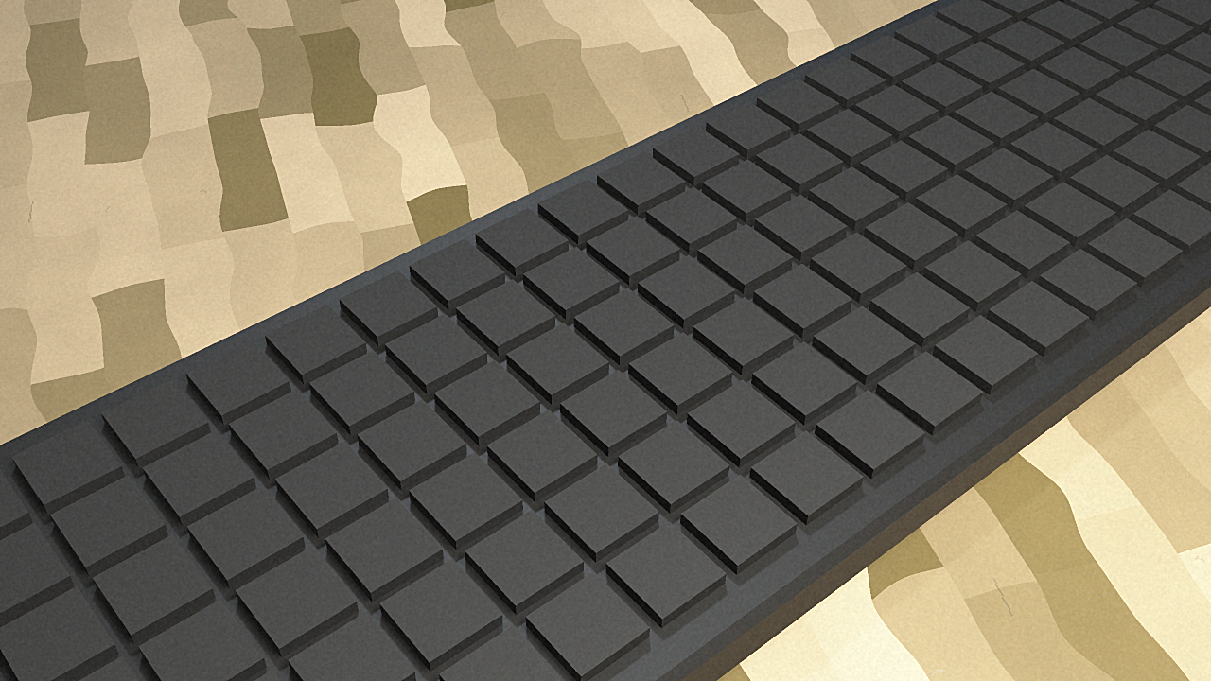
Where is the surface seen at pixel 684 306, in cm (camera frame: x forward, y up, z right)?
(30.2, 0.8, 1.8)

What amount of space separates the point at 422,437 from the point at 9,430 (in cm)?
9.7

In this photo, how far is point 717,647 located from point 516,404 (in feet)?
0.225

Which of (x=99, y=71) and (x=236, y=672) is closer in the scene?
(x=236, y=672)

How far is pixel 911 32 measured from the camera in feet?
1.283

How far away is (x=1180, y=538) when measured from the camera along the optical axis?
278mm

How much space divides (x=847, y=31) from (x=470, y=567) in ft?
0.805

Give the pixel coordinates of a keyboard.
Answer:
(644, 378)

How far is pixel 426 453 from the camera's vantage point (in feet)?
0.881

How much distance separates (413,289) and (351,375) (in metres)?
0.030

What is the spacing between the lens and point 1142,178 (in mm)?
341

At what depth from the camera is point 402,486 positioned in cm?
26.4

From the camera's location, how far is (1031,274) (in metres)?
0.317

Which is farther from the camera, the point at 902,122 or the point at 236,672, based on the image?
the point at 902,122

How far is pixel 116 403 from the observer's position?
281 mm

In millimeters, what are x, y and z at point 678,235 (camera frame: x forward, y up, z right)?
(320, 25, 18)

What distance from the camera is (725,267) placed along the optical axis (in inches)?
12.30

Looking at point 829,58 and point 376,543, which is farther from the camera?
point 829,58
